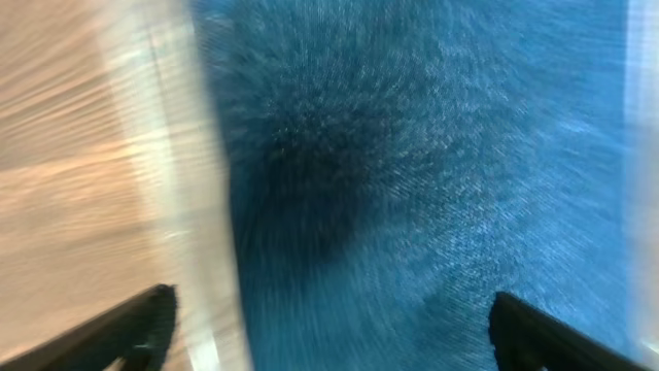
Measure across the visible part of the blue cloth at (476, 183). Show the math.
Actual size ≈ 34.4 cm
Endpoints: (231, 187), (623, 181)
Apparent size = √((623 − 231)² + (187 − 181)²) = 392 px
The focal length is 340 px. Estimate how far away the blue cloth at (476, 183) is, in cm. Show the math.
Distance = focal length × actual size / apparent size = 340 × 34.4 / 392 = 29.8 cm
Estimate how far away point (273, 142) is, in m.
0.281
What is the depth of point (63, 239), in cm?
29.5
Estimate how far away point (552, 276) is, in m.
0.303
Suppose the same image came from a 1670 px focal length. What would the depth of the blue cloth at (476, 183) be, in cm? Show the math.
Distance = focal length × actual size / apparent size = 1670 × 34.4 / 392 = 146.6 cm
